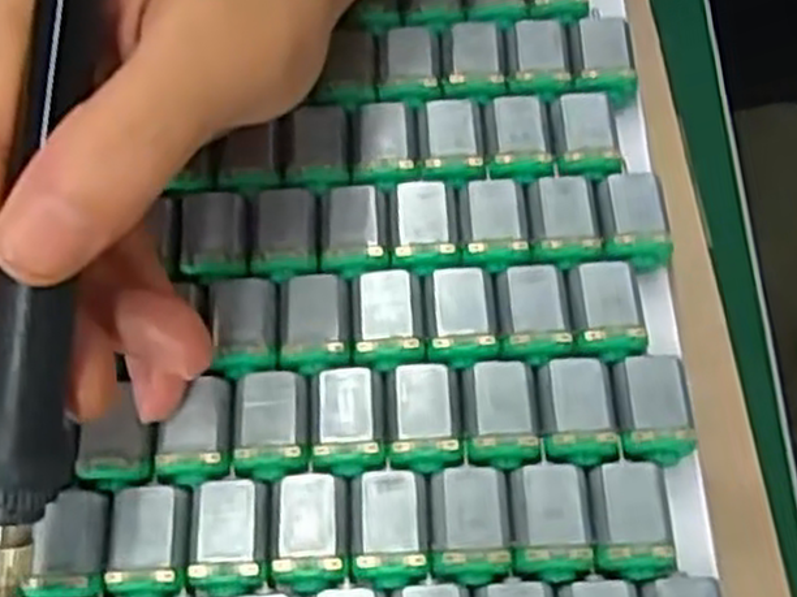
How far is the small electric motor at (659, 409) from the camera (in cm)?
25.6
